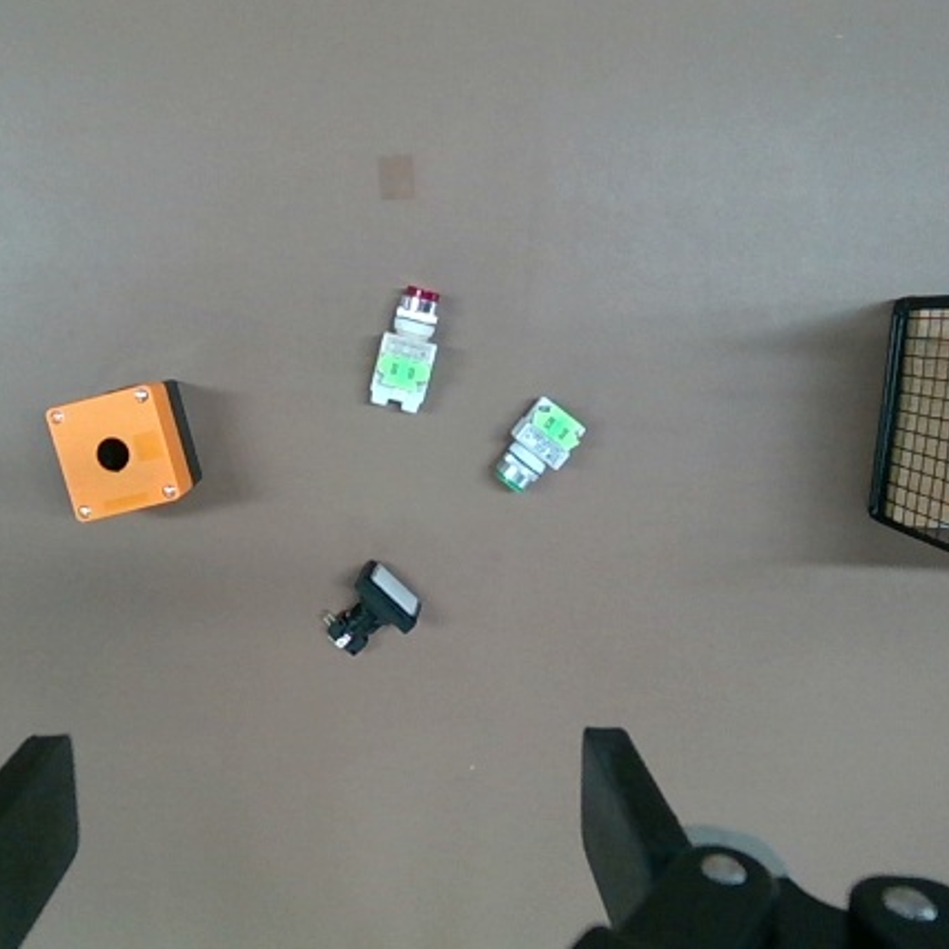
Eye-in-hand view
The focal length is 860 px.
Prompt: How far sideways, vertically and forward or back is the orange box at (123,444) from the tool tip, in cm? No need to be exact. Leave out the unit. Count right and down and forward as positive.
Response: [-17, -1, 41]

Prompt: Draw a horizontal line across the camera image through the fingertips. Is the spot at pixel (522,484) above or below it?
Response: above

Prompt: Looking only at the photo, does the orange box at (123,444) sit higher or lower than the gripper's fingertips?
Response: higher

